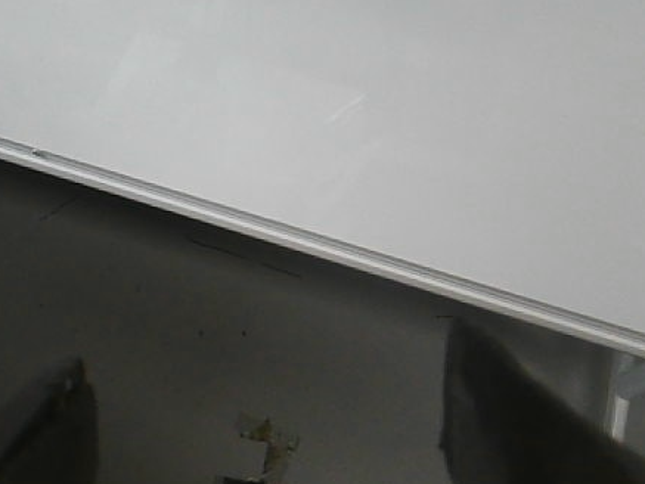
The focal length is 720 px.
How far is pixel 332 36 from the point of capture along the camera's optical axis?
383 millimetres

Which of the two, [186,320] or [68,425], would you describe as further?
[186,320]

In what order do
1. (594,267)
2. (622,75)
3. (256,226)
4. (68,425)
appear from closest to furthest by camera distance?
1. (68,425)
2. (622,75)
3. (594,267)
4. (256,226)

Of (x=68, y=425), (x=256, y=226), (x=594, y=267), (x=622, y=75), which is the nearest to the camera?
(x=68, y=425)

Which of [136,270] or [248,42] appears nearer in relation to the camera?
[248,42]

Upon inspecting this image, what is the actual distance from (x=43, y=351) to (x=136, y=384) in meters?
0.156

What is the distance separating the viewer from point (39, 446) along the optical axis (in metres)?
0.088

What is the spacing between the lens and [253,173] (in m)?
0.447

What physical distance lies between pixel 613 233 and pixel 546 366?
0.764 m

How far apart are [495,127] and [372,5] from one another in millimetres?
92

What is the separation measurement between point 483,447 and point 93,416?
58 mm

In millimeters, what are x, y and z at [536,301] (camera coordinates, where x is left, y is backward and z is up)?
(-127, -453, -35)

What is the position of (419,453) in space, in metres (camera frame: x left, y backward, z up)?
(-0.139, -1.094, -0.306)

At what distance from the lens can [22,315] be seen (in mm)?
1125

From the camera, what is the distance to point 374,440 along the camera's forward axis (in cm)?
109.5

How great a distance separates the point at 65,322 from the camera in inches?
44.32

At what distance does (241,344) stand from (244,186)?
706 mm

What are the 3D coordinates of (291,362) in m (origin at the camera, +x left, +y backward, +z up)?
(0.048, -1.124, -0.184)

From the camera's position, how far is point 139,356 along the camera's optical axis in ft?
3.662

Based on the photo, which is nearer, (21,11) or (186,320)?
(21,11)

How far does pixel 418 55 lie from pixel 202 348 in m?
0.824

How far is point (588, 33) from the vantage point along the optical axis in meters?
0.356

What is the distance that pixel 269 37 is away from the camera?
0.392 m
